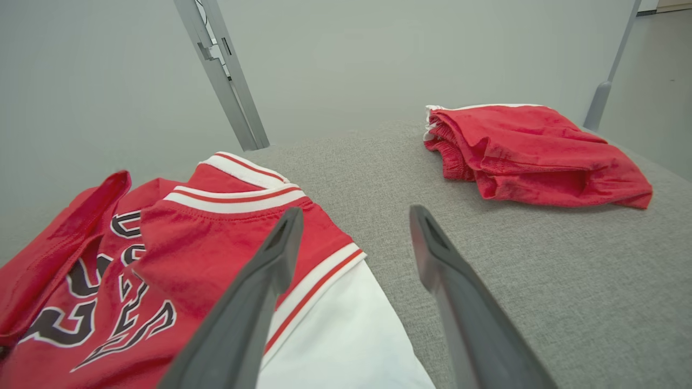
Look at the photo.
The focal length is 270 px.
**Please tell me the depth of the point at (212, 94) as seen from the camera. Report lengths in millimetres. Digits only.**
626

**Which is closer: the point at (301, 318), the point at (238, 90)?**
point at (301, 318)

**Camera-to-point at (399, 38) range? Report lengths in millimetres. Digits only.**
604

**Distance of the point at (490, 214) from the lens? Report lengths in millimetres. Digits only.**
225

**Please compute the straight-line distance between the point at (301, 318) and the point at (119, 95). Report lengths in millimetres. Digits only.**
725

